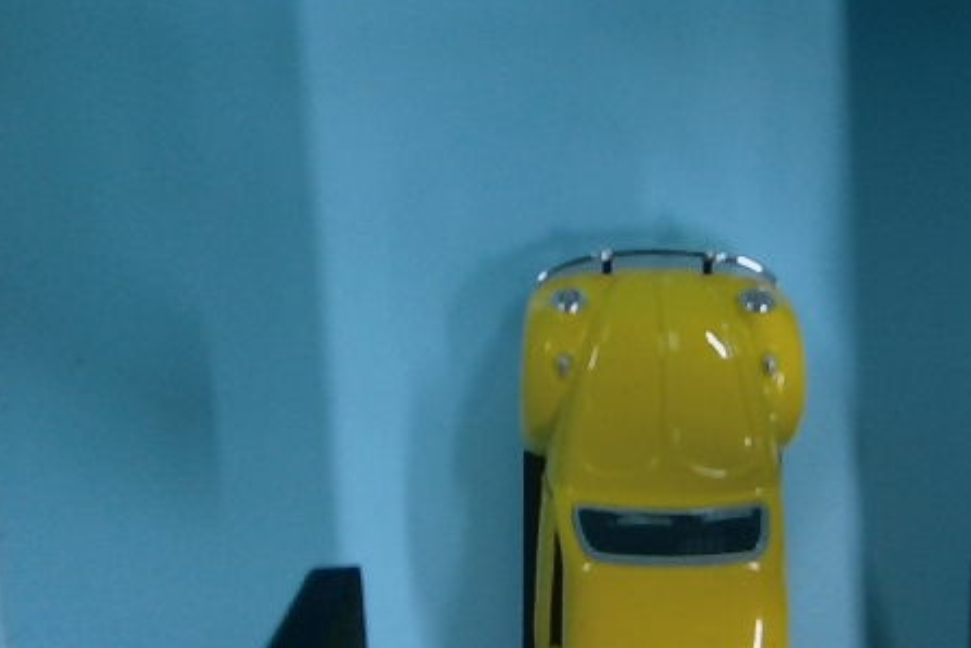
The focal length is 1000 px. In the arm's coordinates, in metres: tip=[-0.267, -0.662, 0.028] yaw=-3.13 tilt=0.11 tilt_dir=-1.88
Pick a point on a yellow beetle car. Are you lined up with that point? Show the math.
Yellow beetle car: pixel (661, 399)
Spot straight below the gripper: (663, 590)
Error right in the image ≈ -0.001 m
Error up in the image ≈ 0.032 m
Image right, in the arm's axes = (cos(yaw), sin(yaw)) = (cos(-3.13), sin(-3.13)) = (-1.000, -0.012)
Image up, in the arm's axes = (-sin(yaw), cos(yaw)) = (0.012, -1.000)
Move = error right × image right + error up × image up = -0.001 × (-1.000, -0.012) + 0.032 × (0.012, -1.000) = (0.001, -0.032) m
New position = tip + move = (-0.267, -0.662) + (0.001, -0.032) = (-0.266, -0.694) m
Distance to move = √(0.001² + (-0.032)²) = 0.032 m
Lined up (within 0.02 m)? 0.032 ≥ 0.02, so no
